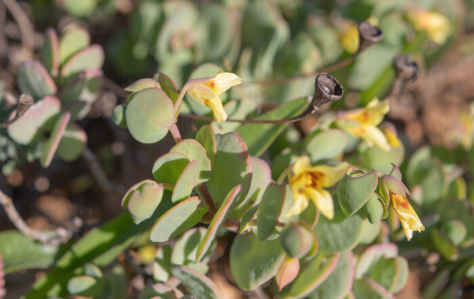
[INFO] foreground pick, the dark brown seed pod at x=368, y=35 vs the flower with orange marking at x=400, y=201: the flower with orange marking
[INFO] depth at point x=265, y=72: 36cm
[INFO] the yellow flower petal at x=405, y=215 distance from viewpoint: 24cm
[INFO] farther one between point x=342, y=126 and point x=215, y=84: point x=342, y=126
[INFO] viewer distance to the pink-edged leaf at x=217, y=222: 23cm
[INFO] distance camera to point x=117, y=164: 39cm
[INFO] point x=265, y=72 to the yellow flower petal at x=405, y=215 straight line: 15cm
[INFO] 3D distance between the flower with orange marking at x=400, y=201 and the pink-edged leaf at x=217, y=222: 7cm
